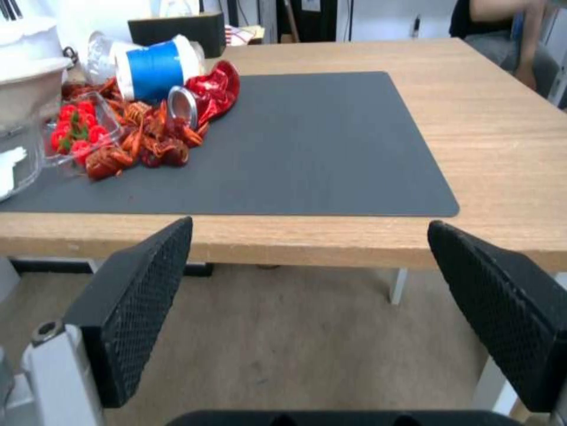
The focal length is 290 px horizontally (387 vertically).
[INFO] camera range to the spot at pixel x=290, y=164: 36.6 cm
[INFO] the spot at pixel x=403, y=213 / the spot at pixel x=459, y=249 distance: 19.5 cm
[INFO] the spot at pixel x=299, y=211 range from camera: 30.2 cm
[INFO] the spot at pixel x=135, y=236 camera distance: 29.5 cm
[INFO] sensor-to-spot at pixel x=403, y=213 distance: 28.6 cm
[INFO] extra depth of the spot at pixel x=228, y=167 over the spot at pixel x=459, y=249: 27.3 cm
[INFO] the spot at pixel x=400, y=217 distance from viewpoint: 28.4 cm
